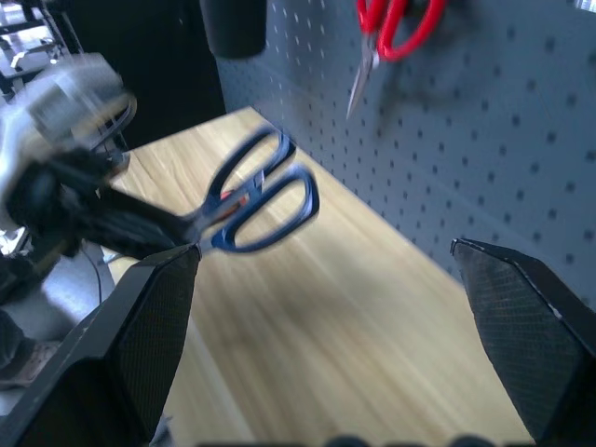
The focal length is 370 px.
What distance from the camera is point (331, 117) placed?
0.416m

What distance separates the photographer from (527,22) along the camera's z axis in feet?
0.663

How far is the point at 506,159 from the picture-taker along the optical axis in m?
0.254

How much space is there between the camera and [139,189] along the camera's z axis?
0.493 metres

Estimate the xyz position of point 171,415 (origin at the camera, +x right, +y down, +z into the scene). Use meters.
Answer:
(-0.098, 0.155, 0.292)

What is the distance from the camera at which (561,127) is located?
0.702 feet

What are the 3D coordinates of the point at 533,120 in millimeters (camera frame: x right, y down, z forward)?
(149, -64, 226)

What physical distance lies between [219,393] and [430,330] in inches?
7.45

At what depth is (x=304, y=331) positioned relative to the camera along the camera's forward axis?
0.332m

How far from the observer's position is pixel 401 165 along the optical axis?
1.148 ft

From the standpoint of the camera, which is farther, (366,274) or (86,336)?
(366,274)

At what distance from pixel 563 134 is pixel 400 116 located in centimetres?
13.1

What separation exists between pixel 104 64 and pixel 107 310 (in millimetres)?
170

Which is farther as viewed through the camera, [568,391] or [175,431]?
[175,431]

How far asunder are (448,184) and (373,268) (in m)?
0.112

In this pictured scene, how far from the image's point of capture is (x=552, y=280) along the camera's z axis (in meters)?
0.073

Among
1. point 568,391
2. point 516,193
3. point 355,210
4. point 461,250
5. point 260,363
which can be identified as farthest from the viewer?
point 355,210

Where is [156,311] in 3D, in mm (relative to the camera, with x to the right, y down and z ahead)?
(-29, 19, 76)

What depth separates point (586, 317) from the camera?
0.212ft

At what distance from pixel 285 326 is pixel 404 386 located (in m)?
0.113

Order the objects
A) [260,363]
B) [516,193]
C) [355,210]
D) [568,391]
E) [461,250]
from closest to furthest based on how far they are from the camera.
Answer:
[568,391] < [461,250] < [516,193] < [260,363] < [355,210]

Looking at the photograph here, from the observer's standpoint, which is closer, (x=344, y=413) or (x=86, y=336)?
(x=86, y=336)

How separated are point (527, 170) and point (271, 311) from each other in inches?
9.38
